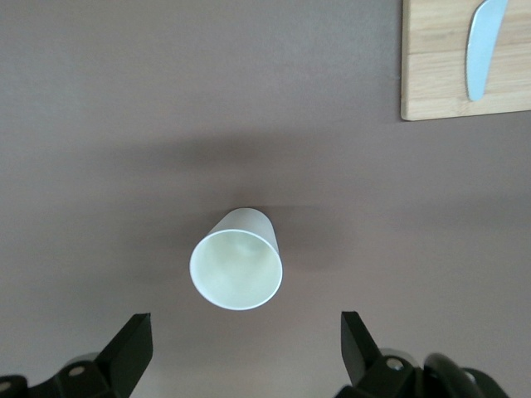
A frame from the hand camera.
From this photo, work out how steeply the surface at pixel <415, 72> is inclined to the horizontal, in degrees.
2°
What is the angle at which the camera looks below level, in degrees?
72°
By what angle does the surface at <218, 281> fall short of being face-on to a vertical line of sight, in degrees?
74°
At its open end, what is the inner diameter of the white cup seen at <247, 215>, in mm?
70 mm
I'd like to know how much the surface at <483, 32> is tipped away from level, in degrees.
1°
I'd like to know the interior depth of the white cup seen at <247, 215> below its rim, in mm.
72 mm
